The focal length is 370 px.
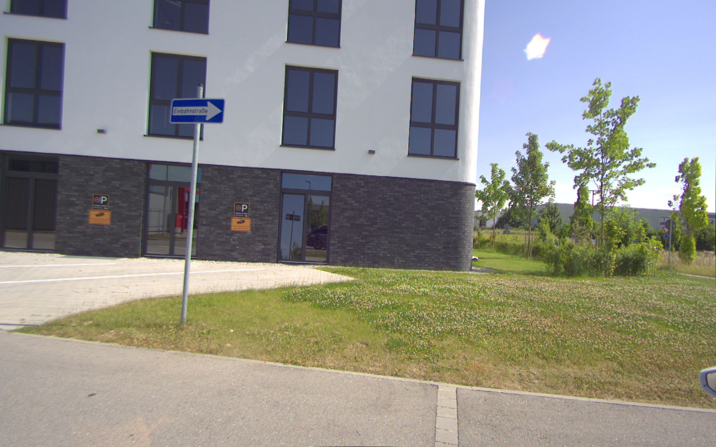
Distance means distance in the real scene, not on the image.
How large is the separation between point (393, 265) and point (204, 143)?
695 cm

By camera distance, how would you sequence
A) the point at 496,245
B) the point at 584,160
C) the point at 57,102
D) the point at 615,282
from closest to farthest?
the point at 615,282 < the point at 57,102 < the point at 584,160 < the point at 496,245

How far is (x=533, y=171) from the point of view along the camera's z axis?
64.0 feet

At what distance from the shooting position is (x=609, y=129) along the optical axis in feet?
46.2

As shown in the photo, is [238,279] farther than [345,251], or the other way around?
[345,251]

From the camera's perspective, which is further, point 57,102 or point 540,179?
point 540,179

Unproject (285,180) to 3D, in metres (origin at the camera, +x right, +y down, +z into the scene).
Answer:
(-2.42, -1.41, 11.72)

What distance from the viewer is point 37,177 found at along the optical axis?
1126 cm

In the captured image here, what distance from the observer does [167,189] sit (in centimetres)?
1141

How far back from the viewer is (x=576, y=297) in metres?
7.01

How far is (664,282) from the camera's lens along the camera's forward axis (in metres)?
9.97

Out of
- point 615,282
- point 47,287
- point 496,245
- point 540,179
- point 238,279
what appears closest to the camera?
point 47,287

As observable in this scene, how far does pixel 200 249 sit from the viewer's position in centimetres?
1143

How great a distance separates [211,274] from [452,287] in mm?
5341

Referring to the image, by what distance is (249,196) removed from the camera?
1151cm

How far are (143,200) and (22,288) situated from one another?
587cm

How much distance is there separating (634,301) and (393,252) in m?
6.60

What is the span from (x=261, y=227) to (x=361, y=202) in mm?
3271

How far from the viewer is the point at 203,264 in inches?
384

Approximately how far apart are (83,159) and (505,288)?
12247 millimetres

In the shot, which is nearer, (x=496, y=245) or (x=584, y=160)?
(x=584, y=160)

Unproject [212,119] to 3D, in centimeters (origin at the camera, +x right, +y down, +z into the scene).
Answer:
(-179, -124, 444)

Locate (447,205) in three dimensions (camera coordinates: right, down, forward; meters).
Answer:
(2.89, -0.66, 12.21)
